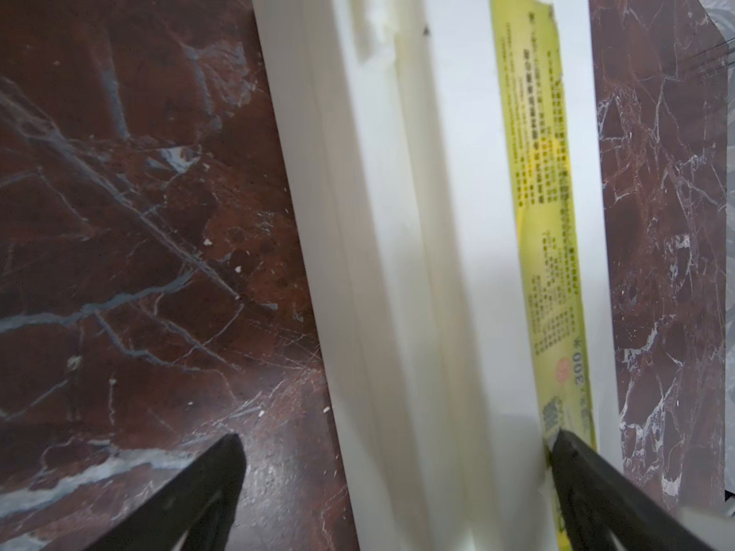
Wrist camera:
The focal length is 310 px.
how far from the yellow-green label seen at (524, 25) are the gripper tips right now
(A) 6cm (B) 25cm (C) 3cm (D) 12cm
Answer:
(D)
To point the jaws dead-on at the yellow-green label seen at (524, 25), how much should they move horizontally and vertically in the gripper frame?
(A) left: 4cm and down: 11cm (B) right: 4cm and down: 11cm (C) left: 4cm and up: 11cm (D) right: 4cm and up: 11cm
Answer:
(D)
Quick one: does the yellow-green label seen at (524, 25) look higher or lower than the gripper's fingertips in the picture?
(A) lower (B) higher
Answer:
(B)
